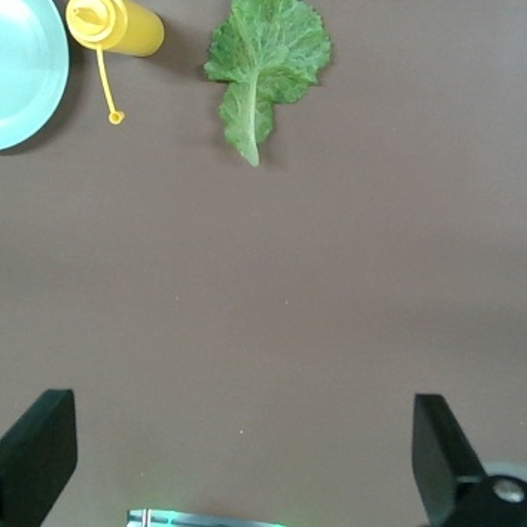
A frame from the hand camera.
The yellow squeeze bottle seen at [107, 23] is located 35.6 cm from the end effector's fingertips.
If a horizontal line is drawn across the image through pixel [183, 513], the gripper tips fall above it.
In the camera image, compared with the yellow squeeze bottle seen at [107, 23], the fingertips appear lower.
